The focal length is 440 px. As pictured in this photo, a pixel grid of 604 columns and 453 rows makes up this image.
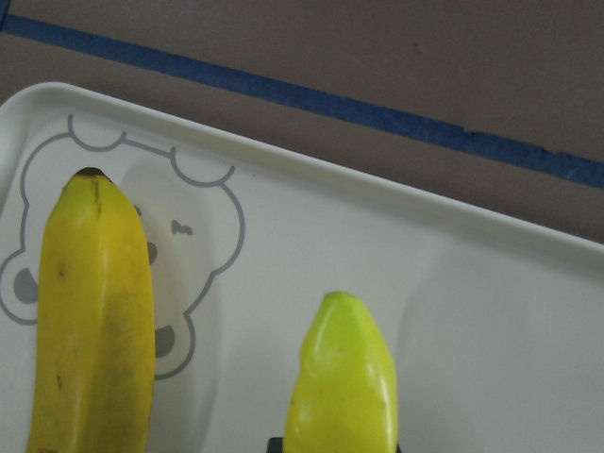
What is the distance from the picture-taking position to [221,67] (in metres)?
0.197

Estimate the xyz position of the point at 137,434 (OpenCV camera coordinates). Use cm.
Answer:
(-6.2, 7.7, 16.5)

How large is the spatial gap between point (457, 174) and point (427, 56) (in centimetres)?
5.1

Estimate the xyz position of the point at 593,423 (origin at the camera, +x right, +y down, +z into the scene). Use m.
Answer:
(0.106, 0.071, 0.158)

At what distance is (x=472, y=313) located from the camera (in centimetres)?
16.8

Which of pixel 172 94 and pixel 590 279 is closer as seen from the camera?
pixel 590 279

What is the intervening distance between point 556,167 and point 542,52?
0.153 ft

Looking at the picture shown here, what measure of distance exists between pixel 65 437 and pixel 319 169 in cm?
13.4

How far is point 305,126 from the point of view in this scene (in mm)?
188

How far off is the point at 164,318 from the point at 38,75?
0.135 m

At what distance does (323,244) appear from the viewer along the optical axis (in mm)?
180

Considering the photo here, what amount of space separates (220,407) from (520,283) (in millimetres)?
129

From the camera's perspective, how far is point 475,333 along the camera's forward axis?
6.60 inches

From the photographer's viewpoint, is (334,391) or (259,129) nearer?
(334,391)

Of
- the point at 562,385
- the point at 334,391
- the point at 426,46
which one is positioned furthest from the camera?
the point at 426,46

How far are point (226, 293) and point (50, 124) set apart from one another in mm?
117

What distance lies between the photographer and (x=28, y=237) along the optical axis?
0.669 feet

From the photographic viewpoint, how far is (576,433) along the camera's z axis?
15.9cm

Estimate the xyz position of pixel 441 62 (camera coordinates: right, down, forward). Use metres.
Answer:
(0.057, -0.068, 0.180)

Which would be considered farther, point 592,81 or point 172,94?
point 172,94

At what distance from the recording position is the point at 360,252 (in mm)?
177

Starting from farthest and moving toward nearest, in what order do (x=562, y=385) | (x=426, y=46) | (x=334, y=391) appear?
(x=426, y=46)
(x=562, y=385)
(x=334, y=391)

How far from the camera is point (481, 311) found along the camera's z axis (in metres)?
0.168
